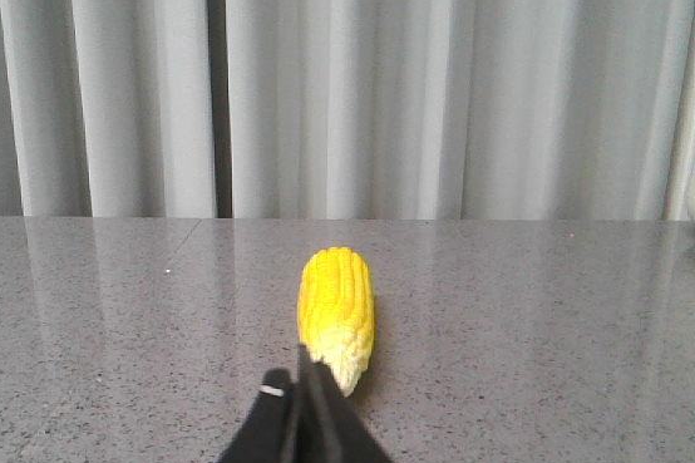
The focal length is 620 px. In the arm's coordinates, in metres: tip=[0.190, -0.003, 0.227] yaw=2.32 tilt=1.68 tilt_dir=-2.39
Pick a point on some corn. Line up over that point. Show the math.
Corn: pixel (336, 296)
Going straight down, the gripper lands: below the picture
Gap right in the picture ≈ 0.020 m
Gap up in the picture ≈ 0.255 m
Picture right, in the arm's axes = (cos(yaw), sin(yaw)) = (cos(2.32), sin(2.32)) = (-0.681, 0.732)
Picture up, in the arm's axes = (-sin(yaw), cos(yaw)) = (-0.732, -0.681)
Move = gap right · picture right + gap up · picture up = 0.020 · (-0.681, 0.732) + 0.255 · (-0.732, -0.681) = (-0.200, -0.159) m
New position = tip + move = (0.190, -0.003) + (-0.200, -0.159) = (-0.010, -0.162) m
Distance to move = √((-0.200)² + (-0.159)²) = 0.256 m
Lined up before moving (within 0.02 m)? 0.256 ≥ 0.02, so no
